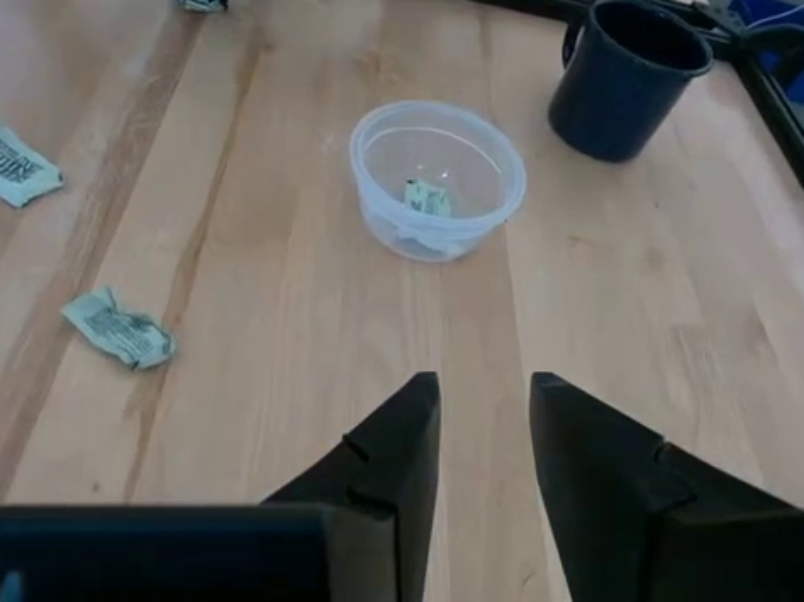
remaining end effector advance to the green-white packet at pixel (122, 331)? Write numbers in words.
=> One hundred forty-seven millimetres
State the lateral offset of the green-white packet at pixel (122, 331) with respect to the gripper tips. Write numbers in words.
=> Left by one hundred fifty-nine millimetres
